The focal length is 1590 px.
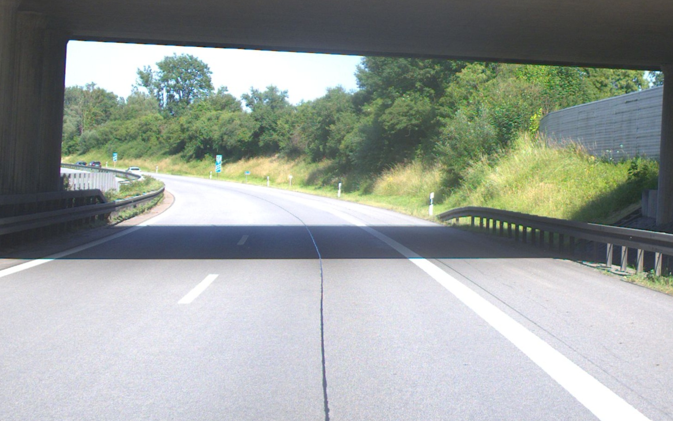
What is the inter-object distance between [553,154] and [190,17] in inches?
1495

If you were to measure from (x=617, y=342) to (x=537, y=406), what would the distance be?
4366 mm

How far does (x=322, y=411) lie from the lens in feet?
34.8

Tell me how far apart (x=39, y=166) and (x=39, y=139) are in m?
0.62

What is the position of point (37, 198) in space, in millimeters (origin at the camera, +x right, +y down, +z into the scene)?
(-6309, -244, 33765)

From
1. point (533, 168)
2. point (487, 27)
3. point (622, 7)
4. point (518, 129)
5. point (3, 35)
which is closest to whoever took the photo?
point (622, 7)

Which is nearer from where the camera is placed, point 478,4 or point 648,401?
point 648,401

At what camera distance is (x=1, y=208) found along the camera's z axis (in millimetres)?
33439

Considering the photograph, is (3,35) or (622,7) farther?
(3,35)

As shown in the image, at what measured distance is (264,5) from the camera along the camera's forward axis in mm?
33623

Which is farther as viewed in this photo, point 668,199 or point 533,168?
point 533,168

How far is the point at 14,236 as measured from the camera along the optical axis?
3245 cm

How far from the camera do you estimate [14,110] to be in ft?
110

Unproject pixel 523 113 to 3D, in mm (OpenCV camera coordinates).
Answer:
(9323, -4792, 78862)

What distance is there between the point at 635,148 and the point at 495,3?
2882cm

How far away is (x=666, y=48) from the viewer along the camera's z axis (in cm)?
3785

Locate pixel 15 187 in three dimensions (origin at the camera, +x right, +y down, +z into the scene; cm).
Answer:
(-673, -47, 3351)

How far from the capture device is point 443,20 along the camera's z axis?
3457 cm

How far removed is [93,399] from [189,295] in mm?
10058

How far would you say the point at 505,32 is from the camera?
3615 centimetres

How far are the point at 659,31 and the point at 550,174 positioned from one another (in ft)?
104

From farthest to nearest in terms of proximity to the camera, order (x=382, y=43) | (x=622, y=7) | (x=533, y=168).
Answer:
(x=533, y=168), (x=382, y=43), (x=622, y=7)

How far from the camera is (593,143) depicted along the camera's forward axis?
6735 centimetres
